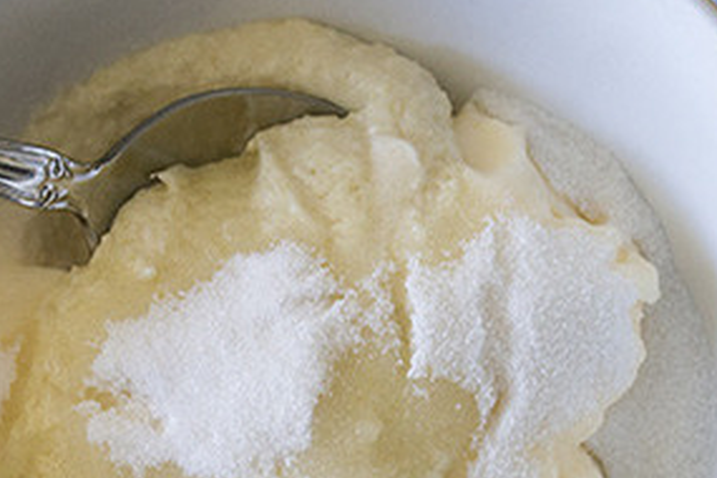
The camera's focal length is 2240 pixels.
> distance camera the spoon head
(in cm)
~31.3 cm.
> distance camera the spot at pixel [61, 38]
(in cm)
~30.7 cm.
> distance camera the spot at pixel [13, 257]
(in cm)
~31.1 cm.
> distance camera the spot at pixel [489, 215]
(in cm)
~30.0 cm.
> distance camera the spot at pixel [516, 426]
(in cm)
~29.8 cm.
